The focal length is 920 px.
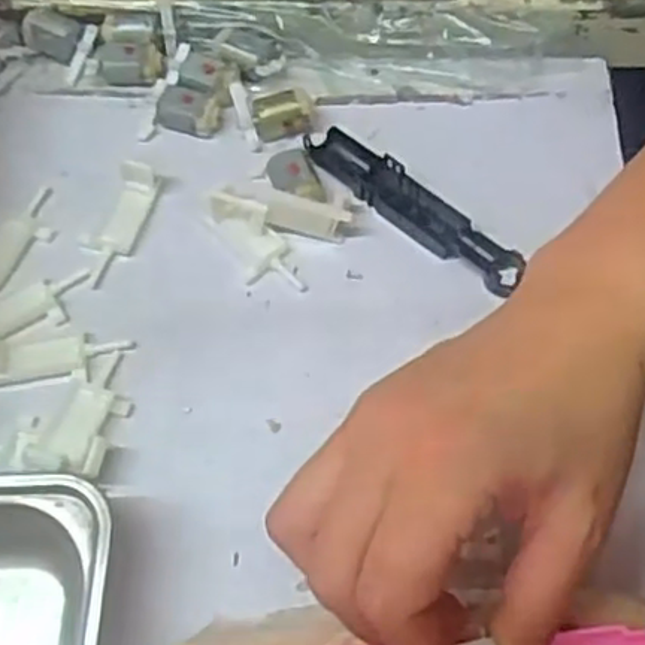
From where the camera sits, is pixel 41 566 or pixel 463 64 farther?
pixel 463 64

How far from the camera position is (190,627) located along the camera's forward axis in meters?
0.337

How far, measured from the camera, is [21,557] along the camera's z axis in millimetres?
344

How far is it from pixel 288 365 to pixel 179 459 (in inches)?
2.24

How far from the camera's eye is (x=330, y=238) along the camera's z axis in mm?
404

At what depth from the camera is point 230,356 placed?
386 mm

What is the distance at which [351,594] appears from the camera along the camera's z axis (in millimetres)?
260

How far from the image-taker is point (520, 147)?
1.449ft

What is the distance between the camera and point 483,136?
44.1 cm

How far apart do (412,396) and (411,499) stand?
0.033 metres

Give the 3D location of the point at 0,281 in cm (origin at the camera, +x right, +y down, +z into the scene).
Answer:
(-13.5, -1.8, 40.0)

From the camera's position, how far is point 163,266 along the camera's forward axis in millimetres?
407

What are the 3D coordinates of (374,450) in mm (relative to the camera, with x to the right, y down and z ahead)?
(15, 36, 263)

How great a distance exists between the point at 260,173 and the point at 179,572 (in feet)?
0.582

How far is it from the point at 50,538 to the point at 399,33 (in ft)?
0.910

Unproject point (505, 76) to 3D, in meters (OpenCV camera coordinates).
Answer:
(0.090, -0.121, 0.437)

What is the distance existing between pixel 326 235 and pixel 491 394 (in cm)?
16.5

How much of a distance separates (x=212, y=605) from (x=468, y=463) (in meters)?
0.137

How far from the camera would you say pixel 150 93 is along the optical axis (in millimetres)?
438
